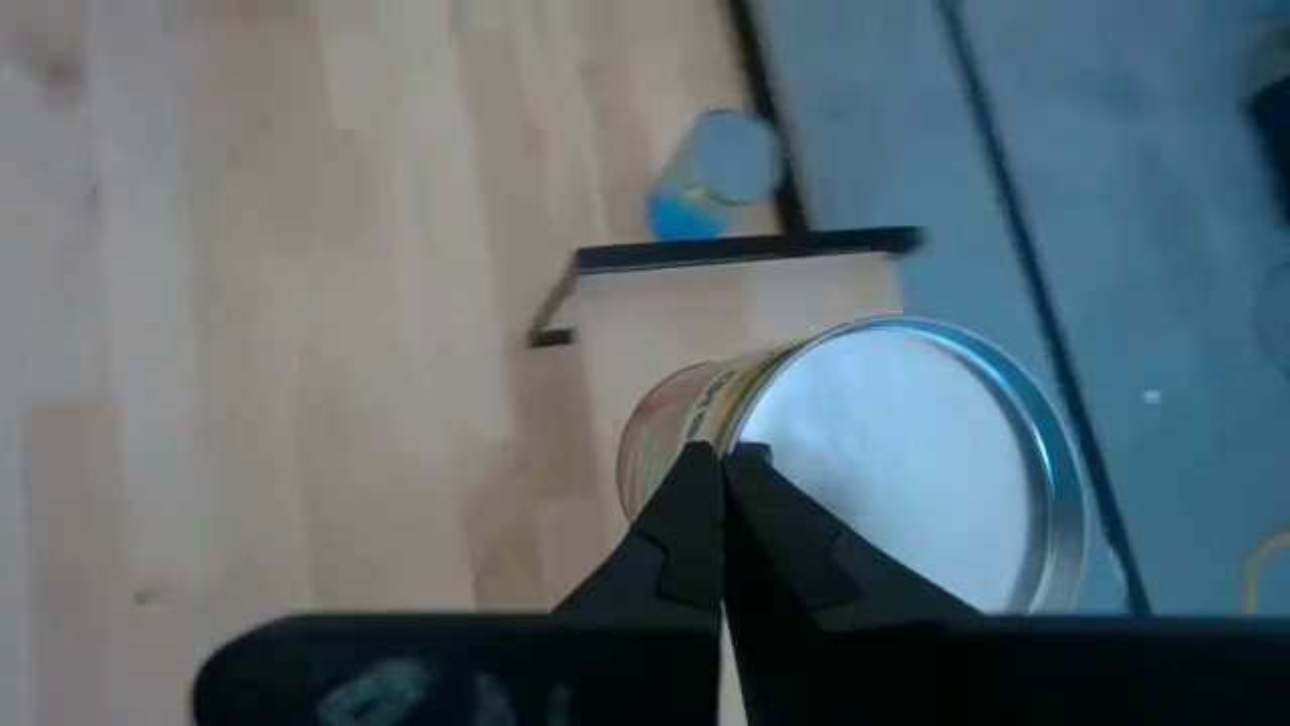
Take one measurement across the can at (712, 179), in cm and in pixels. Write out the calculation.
True size ≈ 6.2 cm
Opposite edges: (674, 153), (748, 205)
Size in the image = √((748 - 674)² + (205 - 153)²) = 90 px
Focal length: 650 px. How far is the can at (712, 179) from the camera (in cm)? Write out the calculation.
Depth = focal length · true size / size in the image = 650 · 6.2 / 90 = 44.8 cm
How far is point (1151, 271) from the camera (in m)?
1.857
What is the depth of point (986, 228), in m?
1.716
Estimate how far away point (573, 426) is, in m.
0.468
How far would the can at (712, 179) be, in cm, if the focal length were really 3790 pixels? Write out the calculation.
Depth = focal length · true size / size in the image = 3790 · 6.2 / 90 = 261.1 cm
